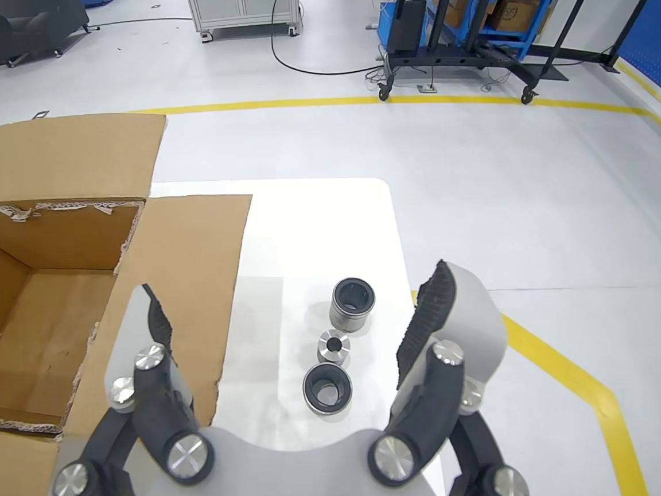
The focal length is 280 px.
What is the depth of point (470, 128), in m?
1.582
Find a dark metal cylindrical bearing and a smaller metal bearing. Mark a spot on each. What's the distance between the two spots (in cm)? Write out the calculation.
Dark metal cylindrical bearing: pixel (352, 302), depth ≈ 35.3 cm
Smaller metal bearing: pixel (334, 344), depth ≈ 33.1 cm
Gap across the image ≈ 5.4 cm
Depth gap = 35.3 − 33.1 = 2.2 cm
Distance = √(gap across the image² + depth gap²) = √(5.4² + 2.2²) = 5.8 cm
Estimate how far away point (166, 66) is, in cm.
225.7
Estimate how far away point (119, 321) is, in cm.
22.9
